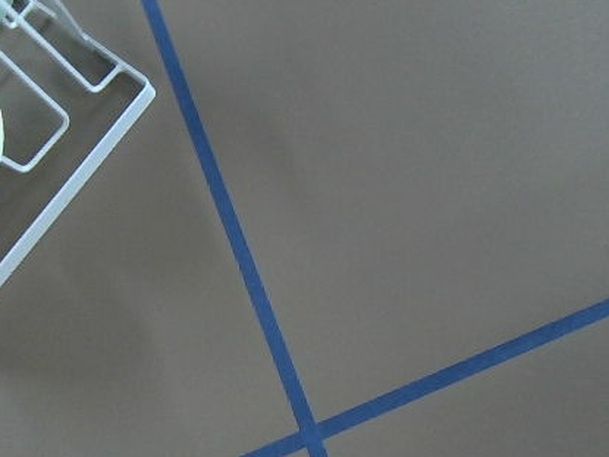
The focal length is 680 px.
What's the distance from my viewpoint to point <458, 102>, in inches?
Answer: 17.1in.
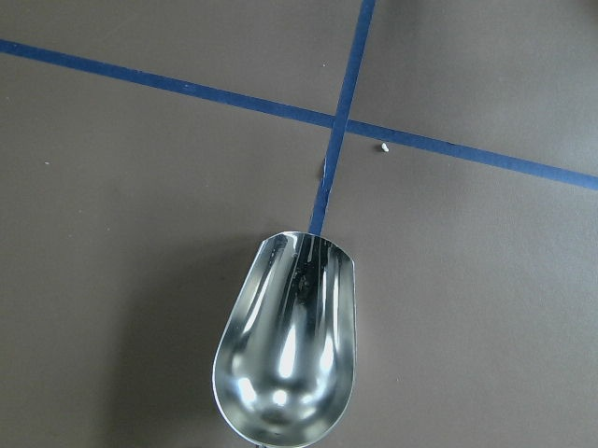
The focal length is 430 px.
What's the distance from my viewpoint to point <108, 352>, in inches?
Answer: 13.2in.
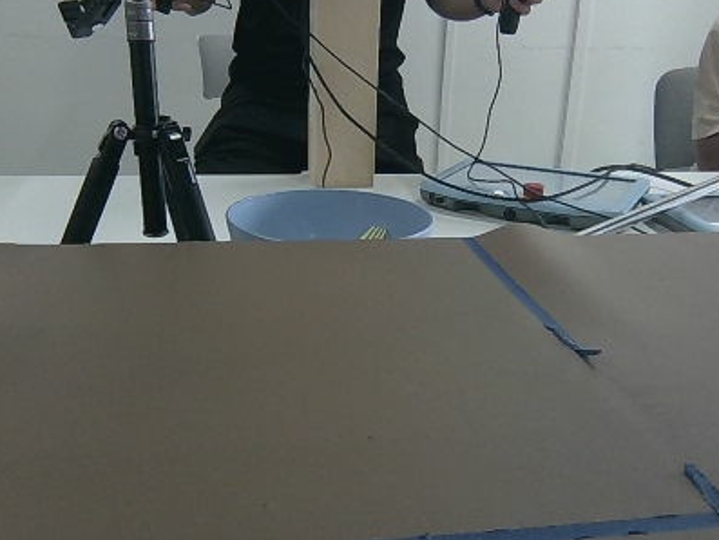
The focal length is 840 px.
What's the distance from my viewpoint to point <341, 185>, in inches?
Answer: 50.3in.
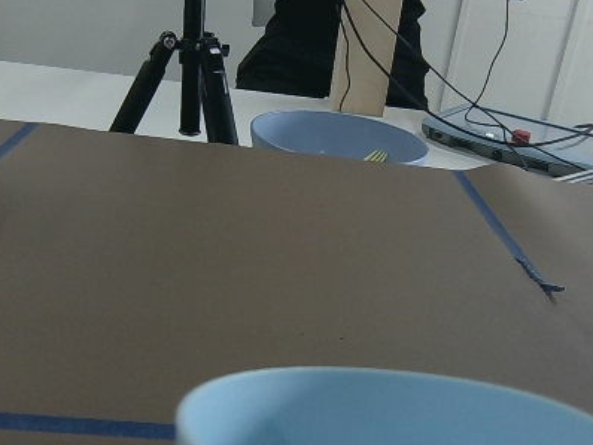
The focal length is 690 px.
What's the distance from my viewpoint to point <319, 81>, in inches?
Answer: 59.4in.
